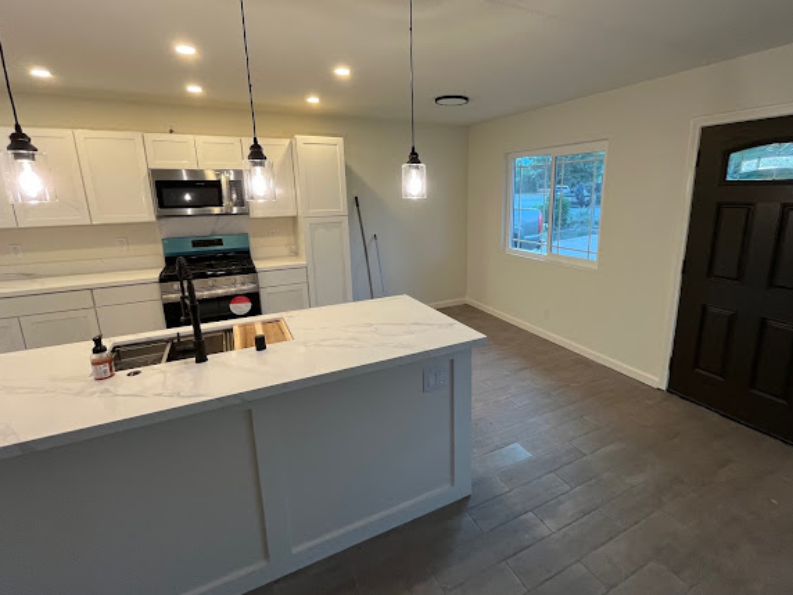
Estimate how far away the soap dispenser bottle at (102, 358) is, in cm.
147.3
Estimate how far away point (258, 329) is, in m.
2.002
